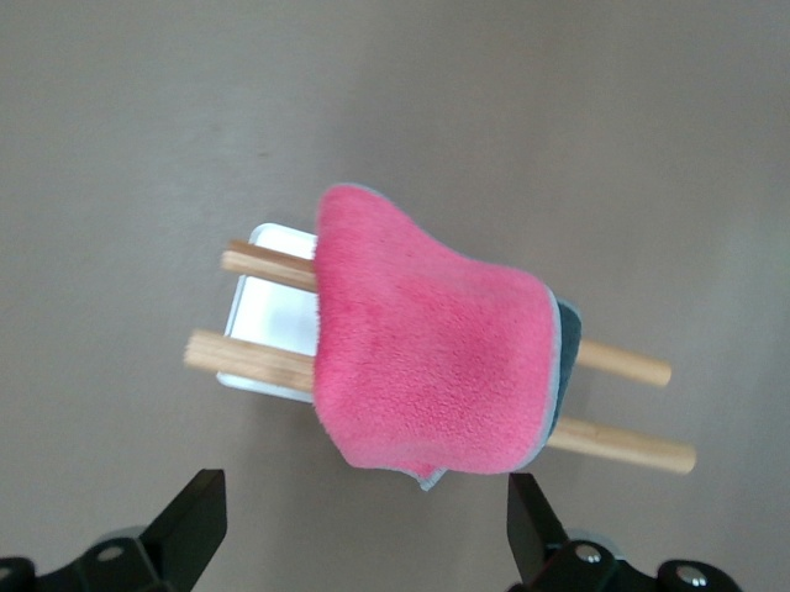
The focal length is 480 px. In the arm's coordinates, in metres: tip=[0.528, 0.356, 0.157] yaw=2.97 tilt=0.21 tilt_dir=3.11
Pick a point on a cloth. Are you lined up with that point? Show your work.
Cloth: pixel (432, 358)
Where the gripper would land: (357, 450)
Offset right in the image ≈ 0.031 m
Offset up in the image ≈ 0.036 m
Image right, in the arm's axes = (cos(yaw), sin(yaw)) = (cos(2.97), sin(2.97)) = (-0.985, 0.171)
Image up, in the arm's axes = (-sin(yaw), cos(yaw)) = (-0.171, -0.985)
Move = offset right × image right + offset up × image up = 0.031 × (-0.985, 0.171) + 0.036 × (-0.171, -0.985) = (-0.037, -0.030) m
Target = tip + move = (0.528, 0.356) + (-0.037, -0.030) = (0.491, 0.326) m
Length of the move = √((-0.037)² + (-0.030)²) = 0.048 m
Lined up (within 0.02 m)? 0.048 ≥ 0.02, so no
